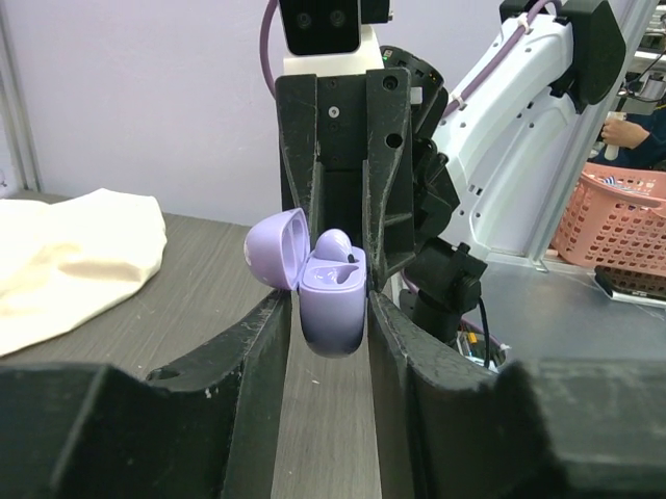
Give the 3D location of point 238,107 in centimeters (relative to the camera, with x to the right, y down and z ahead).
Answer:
(-16.5, -25.1, 71.1)

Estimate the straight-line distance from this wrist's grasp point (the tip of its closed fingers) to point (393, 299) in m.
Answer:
0.487

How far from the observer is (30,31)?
0.681 metres

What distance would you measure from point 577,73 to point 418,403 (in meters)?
0.440

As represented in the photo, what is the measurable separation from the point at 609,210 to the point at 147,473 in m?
0.874

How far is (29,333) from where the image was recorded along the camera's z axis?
44.5cm

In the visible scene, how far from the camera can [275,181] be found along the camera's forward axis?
767mm

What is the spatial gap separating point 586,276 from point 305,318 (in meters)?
0.821

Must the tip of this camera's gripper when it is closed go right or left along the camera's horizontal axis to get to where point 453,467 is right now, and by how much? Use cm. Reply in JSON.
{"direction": "right", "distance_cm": 1.9}

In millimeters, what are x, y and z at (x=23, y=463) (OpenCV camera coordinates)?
(-23, 16, 30)

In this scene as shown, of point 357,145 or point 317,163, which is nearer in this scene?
point 317,163

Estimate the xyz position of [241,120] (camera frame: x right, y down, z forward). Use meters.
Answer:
(-0.161, -0.232, 0.720)

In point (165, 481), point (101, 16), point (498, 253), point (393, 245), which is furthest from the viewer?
point (498, 253)

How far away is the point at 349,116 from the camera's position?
21.7cm

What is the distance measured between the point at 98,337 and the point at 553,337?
1.999 feet

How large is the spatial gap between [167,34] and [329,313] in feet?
2.351

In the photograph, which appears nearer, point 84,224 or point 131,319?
point 131,319

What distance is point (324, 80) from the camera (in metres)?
0.216

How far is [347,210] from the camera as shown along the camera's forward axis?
225 millimetres

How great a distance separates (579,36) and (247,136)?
52.7cm

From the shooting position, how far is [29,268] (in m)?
0.472

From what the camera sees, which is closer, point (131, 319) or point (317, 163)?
point (317, 163)

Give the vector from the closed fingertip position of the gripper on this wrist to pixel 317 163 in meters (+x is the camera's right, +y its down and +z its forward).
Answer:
(-0.005, -0.058, 0.042)

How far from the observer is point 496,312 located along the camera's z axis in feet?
2.070

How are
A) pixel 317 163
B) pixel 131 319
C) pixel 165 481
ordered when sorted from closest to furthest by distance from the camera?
pixel 165 481
pixel 317 163
pixel 131 319

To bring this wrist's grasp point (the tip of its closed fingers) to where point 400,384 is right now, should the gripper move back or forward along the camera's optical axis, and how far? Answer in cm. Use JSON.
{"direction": "back", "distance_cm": 6.8}

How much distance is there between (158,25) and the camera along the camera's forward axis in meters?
0.660
